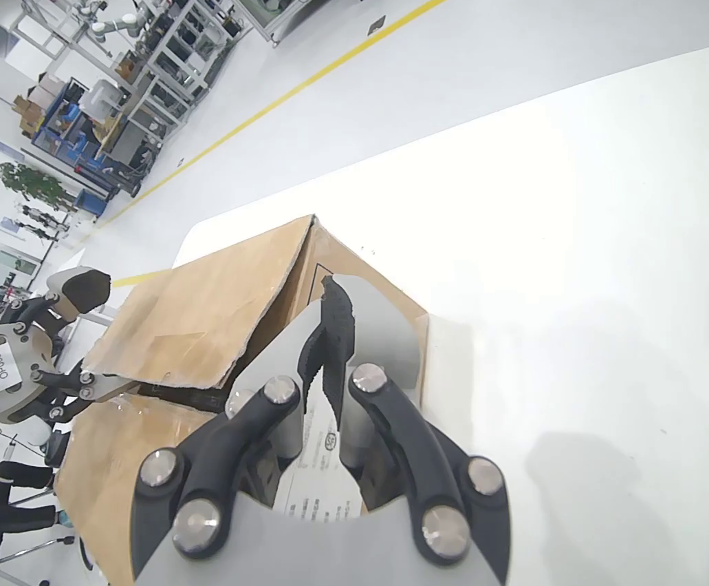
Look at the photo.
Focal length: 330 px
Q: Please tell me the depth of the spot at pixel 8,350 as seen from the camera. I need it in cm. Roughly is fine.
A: 22 cm
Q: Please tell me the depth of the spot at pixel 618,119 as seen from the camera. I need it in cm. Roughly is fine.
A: 27 cm
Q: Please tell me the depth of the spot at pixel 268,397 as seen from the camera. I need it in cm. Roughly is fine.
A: 8 cm
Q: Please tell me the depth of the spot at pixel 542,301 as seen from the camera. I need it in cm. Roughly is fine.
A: 25 cm
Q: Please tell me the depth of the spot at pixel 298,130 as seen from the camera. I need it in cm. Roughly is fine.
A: 215 cm
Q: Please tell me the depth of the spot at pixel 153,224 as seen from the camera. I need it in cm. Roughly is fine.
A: 326 cm
